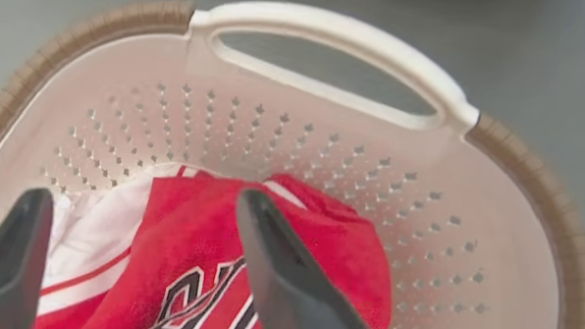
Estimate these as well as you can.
Prompt: Tell me the distance from the viewpoint to the surface at (490, 68). Answer in mm. A rough figure will do. Tell me briefly.
Response: It's roughly 401 mm from the lens.

Prompt: How far is the surface at (141, 152) from where the picture was taken? Answer in mm. A rough figure will do. Tell me briefly.
Response: The surface at (141, 152) sits about 288 mm away.

Prompt: From where the camera stands, is the surface at (71, 217) or the surface at (570, 282) closer? Tell me briefly.
Response: That's the surface at (570, 282).

Prompt: Estimate the distance that separates the surface at (71, 217) and the surface at (319, 160). Answer in mm. A rough figure will do. Tell me briefly.
Response: 138 mm

Prompt: Is the surface at (226, 215) more than 400 mm from where the picture was taken? True or false?
Response: False

Prompt: What depth would a depth sensor at the camera report for the surface at (435, 192)? Answer in mm. A rough figure will do. Tell me briefly.
Response: Its depth is about 236 mm.

Prompt: How far would I have to move to get from the surface at (141, 152) to the surface at (570, 282) in a straight line? Answer in mm. A rough figure will do. Tell me briefly.
Response: Roughly 214 mm.

Prompt: So how far away from us is the surface at (319, 160) in this picture? Answer in mm. A rough figure will do. Tell me briefly.
Response: 266 mm from the camera.

